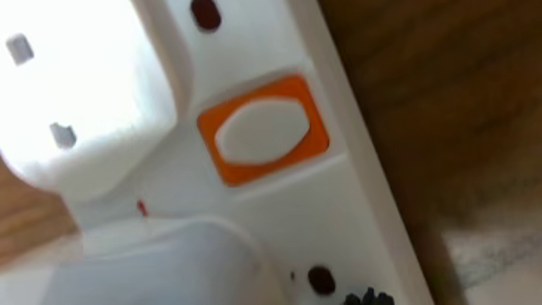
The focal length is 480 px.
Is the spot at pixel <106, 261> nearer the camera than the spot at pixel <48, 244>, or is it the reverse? The spot at pixel <106, 261> is closer to the camera.
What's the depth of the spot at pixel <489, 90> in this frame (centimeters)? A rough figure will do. Estimated at 9 centimeters.
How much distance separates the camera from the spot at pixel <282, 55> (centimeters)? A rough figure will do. Maybe 9 centimeters.
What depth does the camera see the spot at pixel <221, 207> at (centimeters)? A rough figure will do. The camera is 10 centimeters from the spot at pixel <221, 207>.
